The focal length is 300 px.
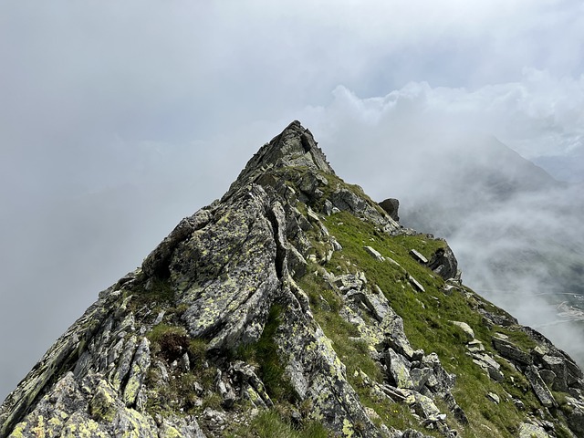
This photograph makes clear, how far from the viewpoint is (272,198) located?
24234 mm

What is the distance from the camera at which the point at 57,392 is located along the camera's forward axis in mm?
7633

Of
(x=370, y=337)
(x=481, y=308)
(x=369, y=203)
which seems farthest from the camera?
(x=369, y=203)

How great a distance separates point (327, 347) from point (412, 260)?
3811 cm

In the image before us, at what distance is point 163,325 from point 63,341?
1656 centimetres

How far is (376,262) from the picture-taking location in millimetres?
36781

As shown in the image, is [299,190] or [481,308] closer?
[481,308]

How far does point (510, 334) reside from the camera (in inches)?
1331

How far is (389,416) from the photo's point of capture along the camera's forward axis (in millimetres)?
13477

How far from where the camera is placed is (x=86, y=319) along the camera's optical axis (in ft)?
81.7

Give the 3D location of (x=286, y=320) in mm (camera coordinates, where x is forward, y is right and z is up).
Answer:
(14008, -273, -4678)

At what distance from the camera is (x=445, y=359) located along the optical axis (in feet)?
83.7

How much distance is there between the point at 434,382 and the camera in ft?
61.9

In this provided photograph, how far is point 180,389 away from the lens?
1016cm

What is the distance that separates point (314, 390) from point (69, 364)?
11.7 metres

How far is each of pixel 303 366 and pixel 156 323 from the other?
6387mm

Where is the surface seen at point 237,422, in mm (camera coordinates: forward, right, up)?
(9617, -1714, -6409)

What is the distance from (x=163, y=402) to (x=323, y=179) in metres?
58.9

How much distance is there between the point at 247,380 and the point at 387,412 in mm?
7042

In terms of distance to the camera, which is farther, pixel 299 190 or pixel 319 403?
pixel 299 190

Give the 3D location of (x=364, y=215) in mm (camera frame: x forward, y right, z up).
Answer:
(60844, 14487, 638)

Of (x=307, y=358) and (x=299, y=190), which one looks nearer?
(x=307, y=358)

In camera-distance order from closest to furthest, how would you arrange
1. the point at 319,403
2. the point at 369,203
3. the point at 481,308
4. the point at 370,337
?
the point at 319,403 → the point at 370,337 → the point at 481,308 → the point at 369,203
